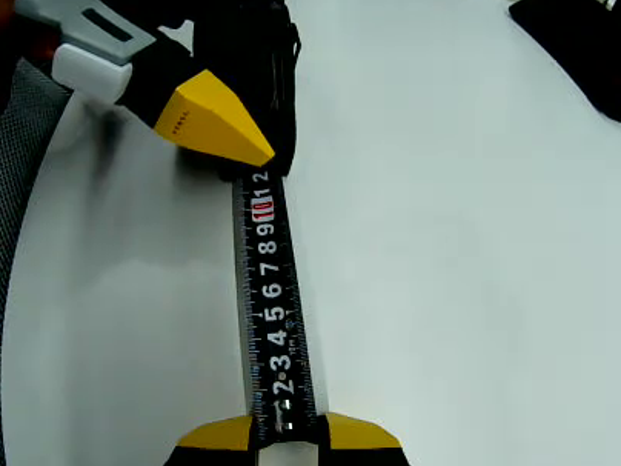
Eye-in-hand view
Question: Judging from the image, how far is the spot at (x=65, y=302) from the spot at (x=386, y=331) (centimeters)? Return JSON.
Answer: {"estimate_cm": 16.7}

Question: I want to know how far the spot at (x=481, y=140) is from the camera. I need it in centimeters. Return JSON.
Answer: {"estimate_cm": 20.1}

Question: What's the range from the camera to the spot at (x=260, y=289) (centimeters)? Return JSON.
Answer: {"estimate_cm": 12.1}

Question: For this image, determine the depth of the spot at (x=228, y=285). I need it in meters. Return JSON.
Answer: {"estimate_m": 0.147}

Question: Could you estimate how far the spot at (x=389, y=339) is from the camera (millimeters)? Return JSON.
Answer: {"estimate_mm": 139}

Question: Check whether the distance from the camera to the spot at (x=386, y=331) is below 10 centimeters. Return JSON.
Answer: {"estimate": false}

